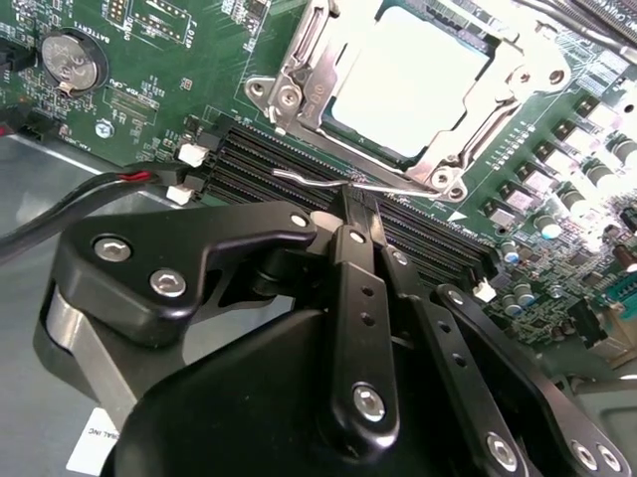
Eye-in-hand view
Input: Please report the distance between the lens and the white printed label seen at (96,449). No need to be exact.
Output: The camera is 10 cm from the white printed label seen at (96,449).
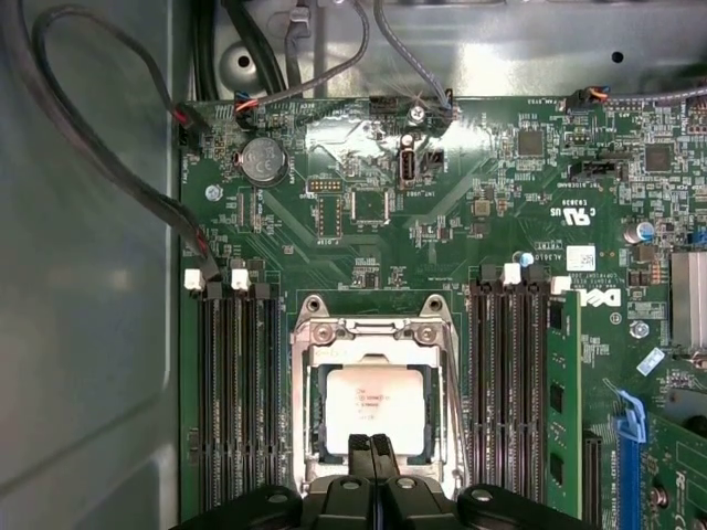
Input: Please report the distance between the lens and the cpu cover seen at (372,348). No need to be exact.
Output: The camera is 19 cm from the cpu cover seen at (372,348).
